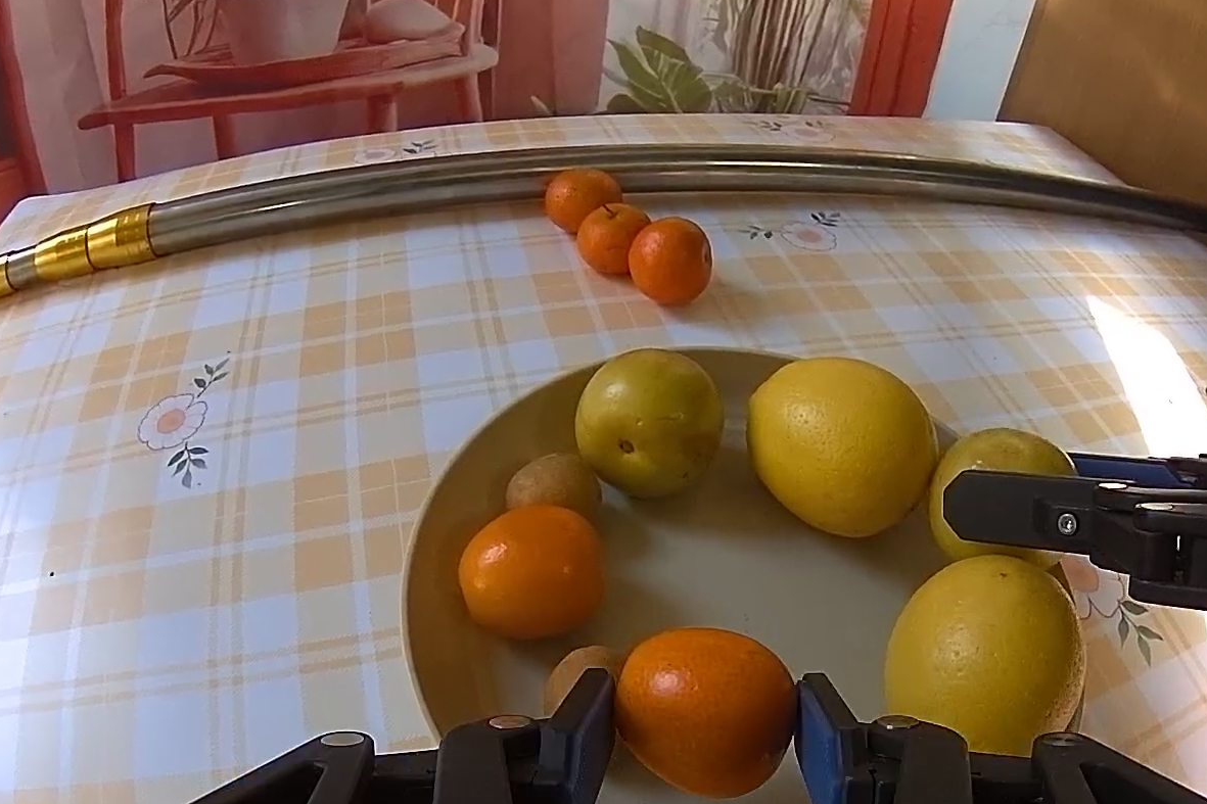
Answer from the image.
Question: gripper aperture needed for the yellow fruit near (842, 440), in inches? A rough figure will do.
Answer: 2 inches.

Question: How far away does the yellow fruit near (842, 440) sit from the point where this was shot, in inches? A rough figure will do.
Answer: 8 inches.

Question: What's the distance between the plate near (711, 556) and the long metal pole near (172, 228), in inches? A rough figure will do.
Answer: 13 inches.

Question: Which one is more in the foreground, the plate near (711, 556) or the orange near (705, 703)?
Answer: The orange.

